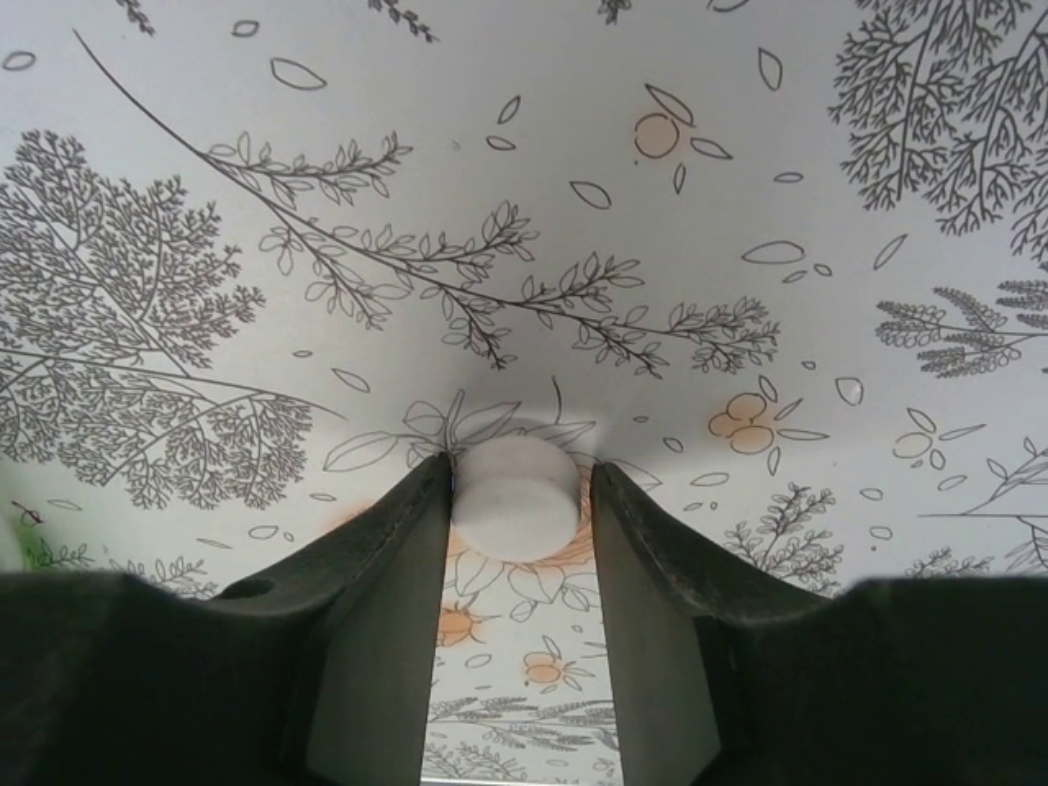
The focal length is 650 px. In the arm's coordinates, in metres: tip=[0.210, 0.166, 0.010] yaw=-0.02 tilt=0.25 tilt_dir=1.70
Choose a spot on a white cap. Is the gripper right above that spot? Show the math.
White cap: pixel (518, 500)
Spot straight below the gripper: (519, 473)
Error right in the picture ~ 0.000 m
Error up in the picture ~ 0.001 m
Picture right, in the arm's axes = (cos(yaw), sin(yaw)) = (cos(-0.02), sin(-0.02)) = (1.000, -0.020)
Picture up, in the arm's axes = (-sin(yaw), cos(yaw)) = (0.020, 1.000)
Move = error right * picture right + error up * picture up = 0.000 * (1.000, -0.020) + 0.001 * (0.020, 1.000) = (0.000, 0.001) m
Goal = tip + move = (0.210, 0.166) + (0.000, 0.001) = (0.210, 0.167) m
Distance to move = sqrt(0.000**2 + 0.001**2) = 0.001 m
Lined up (within 0.02 m)? 0.001 < 0.02, so yes
